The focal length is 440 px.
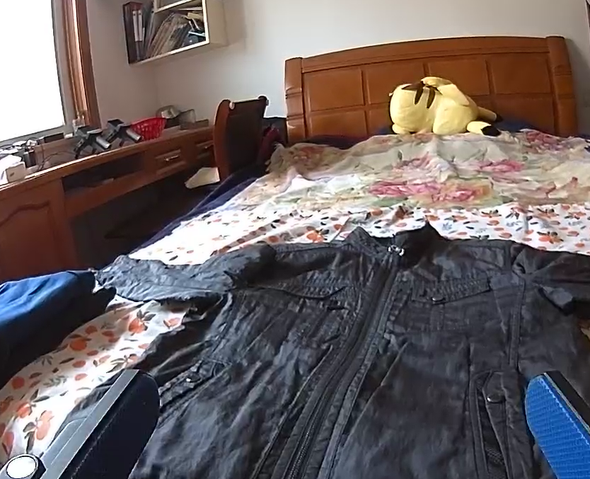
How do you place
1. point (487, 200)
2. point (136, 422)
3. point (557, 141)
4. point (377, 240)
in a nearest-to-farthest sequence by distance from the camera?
point (136, 422), point (377, 240), point (487, 200), point (557, 141)

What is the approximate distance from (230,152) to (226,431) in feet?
4.53

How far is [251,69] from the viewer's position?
2.26 m

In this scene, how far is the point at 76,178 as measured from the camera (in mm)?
1486

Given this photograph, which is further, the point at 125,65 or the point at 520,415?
the point at 125,65

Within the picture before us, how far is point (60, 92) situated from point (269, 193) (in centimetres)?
132.9

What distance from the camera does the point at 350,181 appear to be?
1397 mm

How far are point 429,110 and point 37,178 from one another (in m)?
1.53

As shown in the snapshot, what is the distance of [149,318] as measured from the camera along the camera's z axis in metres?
0.63

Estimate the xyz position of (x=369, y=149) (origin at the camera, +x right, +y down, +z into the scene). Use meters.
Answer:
(0.300, -0.368, 1.734)

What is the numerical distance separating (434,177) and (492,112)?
2.464 ft

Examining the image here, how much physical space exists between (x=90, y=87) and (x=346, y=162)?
4.410ft

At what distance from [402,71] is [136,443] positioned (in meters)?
2.10

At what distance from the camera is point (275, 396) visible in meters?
0.38

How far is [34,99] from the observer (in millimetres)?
1729

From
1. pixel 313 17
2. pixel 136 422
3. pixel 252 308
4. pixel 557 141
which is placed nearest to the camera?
pixel 136 422

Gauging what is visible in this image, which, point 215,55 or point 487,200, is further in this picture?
point 215,55

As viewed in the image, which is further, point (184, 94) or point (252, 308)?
point (184, 94)

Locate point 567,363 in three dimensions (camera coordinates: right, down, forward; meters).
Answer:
(0.244, 0.113, 0.328)

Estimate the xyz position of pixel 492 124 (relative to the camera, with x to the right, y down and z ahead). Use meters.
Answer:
(0.853, -0.513, 1.718)

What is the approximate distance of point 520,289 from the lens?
1.602ft

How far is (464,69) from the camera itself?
1.83m

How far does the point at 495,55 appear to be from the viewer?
1.77 m
